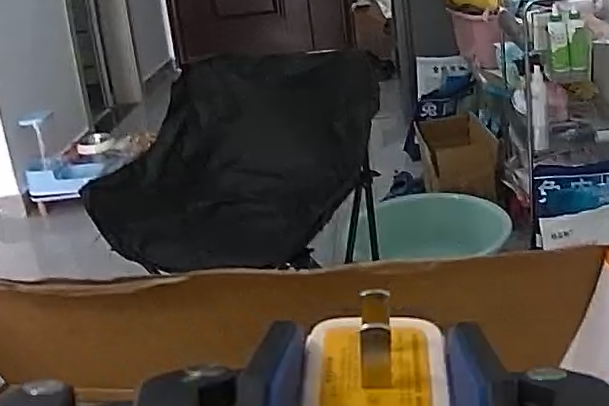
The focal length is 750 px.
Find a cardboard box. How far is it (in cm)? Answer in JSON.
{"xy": [460, 148], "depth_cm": 204.4}
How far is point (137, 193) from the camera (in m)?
1.43
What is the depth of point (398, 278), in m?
0.30
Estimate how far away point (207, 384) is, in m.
0.10
